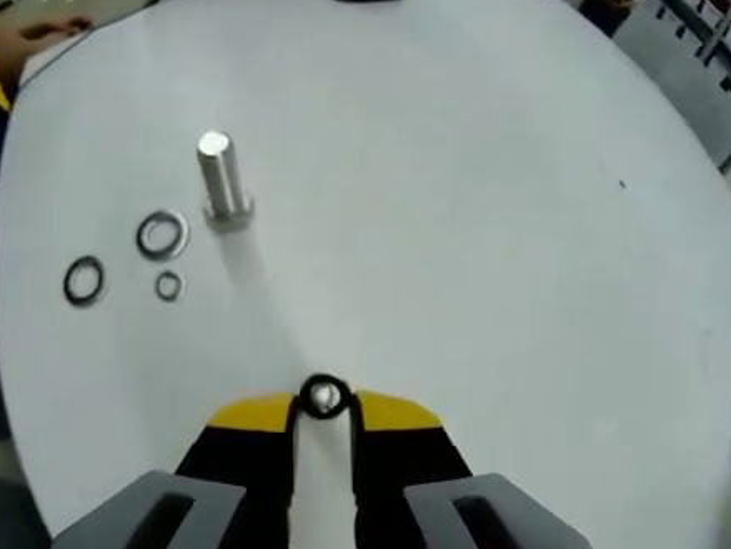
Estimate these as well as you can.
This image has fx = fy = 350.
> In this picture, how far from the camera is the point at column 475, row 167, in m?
Roughly 0.271 m.
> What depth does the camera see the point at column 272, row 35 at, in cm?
30.0 cm or so.
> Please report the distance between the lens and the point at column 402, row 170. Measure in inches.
10.0 in from the camera.
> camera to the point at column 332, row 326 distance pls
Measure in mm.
It's about 199 mm away.
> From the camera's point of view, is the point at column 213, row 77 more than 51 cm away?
nope
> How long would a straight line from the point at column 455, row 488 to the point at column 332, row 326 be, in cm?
Looks like 14.3 cm.
